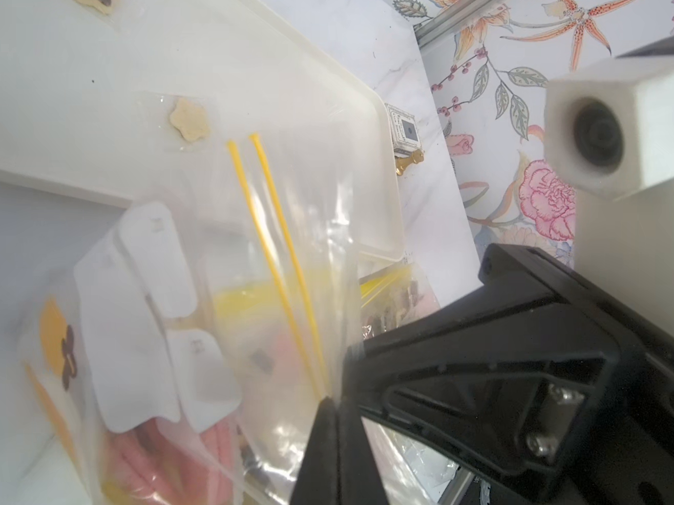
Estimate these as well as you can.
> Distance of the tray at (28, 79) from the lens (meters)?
0.189
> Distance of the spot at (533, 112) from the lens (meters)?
0.661
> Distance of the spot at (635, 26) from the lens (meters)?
0.552
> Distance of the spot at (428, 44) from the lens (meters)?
0.771
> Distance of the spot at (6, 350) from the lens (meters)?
0.170
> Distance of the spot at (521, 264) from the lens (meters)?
0.135
